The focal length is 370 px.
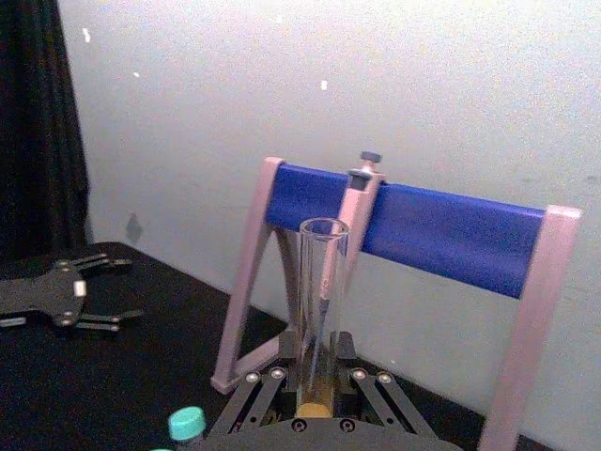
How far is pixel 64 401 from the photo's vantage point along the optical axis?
404 millimetres

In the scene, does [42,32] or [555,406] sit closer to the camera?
[555,406]

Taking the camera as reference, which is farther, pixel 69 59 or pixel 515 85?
pixel 69 59

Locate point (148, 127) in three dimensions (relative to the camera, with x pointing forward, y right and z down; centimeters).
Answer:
(73.0, -29.6, -19.5)

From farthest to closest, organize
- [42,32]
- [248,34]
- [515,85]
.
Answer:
[42,32] > [248,34] > [515,85]

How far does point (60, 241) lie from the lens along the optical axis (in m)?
0.94

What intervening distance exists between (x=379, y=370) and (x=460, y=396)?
0.332 feet

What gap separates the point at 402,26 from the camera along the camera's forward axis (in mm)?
403

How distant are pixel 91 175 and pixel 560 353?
0.98m

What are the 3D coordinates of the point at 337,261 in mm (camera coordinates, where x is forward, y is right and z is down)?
(123, 13, 12)

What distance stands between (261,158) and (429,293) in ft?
1.02

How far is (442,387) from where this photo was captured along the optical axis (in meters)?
0.46

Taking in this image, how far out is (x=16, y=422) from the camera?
375mm

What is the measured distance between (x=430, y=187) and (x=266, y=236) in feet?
0.64

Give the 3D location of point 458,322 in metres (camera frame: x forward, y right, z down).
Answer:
(0.432, 0.189, 0.114)

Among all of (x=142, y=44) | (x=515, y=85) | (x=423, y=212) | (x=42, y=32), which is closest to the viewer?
(x=423, y=212)

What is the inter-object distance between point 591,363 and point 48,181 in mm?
1063

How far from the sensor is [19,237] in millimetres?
920

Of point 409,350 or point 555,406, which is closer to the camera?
point 555,406

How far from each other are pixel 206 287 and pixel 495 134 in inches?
20.90

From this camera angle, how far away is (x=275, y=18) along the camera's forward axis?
50.0cm

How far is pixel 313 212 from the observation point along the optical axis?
0.38 m

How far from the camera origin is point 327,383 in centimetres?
14.1
